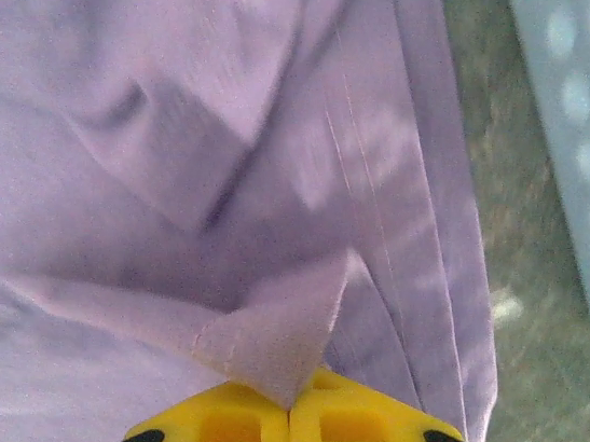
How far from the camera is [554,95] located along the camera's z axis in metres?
0.109

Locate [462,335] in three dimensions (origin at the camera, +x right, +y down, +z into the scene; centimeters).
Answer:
(5.2, 3.6, 13.1)

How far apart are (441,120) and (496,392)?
3.47 inches

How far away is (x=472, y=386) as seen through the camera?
0.439 ft

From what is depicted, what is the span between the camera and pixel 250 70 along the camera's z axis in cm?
11.8

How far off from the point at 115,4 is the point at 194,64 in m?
0.027

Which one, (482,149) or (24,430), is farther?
(24,430)

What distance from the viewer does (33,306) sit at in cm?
13.7

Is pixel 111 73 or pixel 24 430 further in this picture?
pixel 24 430

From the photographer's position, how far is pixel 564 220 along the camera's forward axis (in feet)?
0.398

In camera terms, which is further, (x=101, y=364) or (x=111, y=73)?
(x=101, y=364)

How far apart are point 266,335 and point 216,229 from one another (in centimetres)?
4.4

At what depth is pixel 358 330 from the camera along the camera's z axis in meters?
0.131

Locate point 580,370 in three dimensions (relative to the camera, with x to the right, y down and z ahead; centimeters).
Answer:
(9.0, 4.7, 13.0)

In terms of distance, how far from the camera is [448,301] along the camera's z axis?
0.421ft

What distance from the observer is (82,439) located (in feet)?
0.483

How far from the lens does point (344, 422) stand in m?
0.070

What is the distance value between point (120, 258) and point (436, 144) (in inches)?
4.00

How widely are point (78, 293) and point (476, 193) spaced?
0.126 m

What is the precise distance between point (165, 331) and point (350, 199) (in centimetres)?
6.9

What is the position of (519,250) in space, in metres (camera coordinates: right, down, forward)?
(0.066, 0.009, 0.124)
